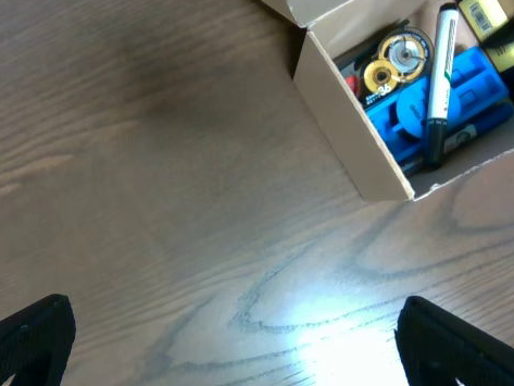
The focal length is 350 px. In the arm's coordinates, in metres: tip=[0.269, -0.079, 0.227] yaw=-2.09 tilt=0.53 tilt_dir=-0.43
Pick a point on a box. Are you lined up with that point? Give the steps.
Box: at (341, 17)
Where the gripper would land: (243, 246)
Offset right in the picture ≈ 0.070 m
Offset up in the picture ≈ 0.169 m
Picture right, in the arm's axes = (cos(yaw), sin(yaw)) = (cos(-2.09), sin(-2.09)) = (-0.496, -0.868)
Picture up, in the arm's axes = (-sin(yaw), cos(yaw)) = (0.868, -0.496)
Move = offset right · picture right + offset up · picture up = 0.070 · (-0.496, -0.868) + 0.169 · (0.868, -0.496) = (0.112, -0.145) m
Target = tip + move = (0.269, -0.079) + (0.112, -0.145) = (0.381, -0.224) m
Distance to move = √(0.112² + (-0.145)²) = 0.183 m
Lined up (within 0.02 m)? 0.183 ≥ 0.02, so no
